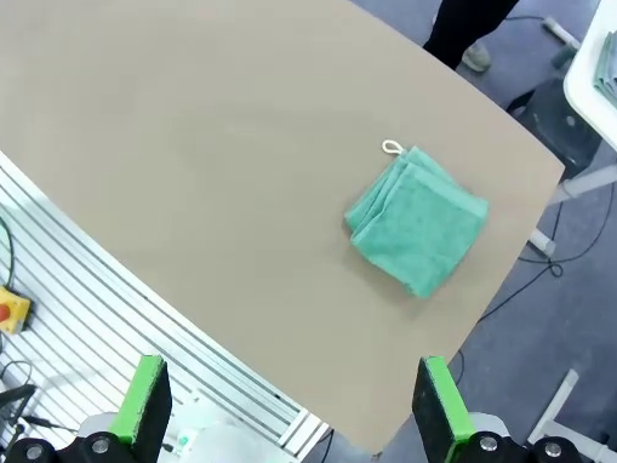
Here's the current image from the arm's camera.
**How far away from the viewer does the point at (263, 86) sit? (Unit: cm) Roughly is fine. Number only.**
69

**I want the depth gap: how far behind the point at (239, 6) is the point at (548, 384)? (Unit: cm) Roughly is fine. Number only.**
83

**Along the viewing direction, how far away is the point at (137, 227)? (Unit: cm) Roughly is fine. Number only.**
65

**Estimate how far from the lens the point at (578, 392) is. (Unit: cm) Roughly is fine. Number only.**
153

